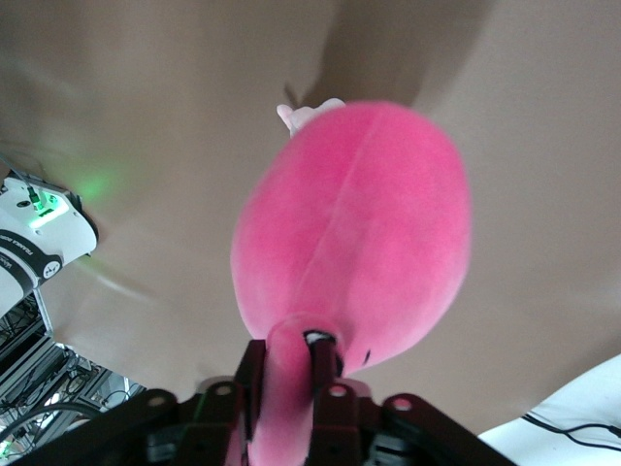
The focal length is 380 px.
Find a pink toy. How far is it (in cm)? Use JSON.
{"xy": [352, 237], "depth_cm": 16.9}
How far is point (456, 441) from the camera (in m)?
0.10
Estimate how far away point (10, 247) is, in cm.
67.6
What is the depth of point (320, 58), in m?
0.43
